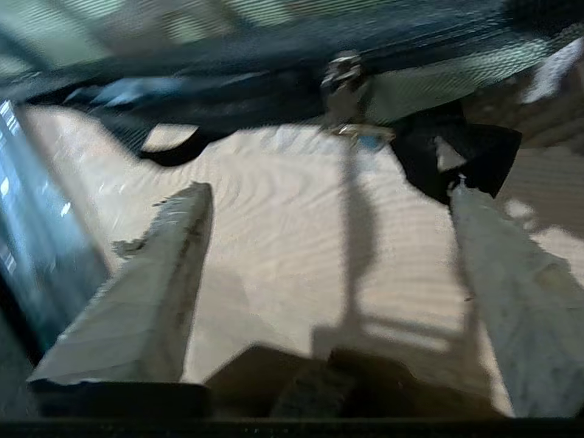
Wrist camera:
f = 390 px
[INFO] range offset point [322, 257] behind point [103, 45]: 8.5 inches.
[INFO] farther one between point [389, 170] and point [384, 360]: Point [384, 360].
[INFO] point [1, 301] vs point [108, 23] farther: Point [1, 301].
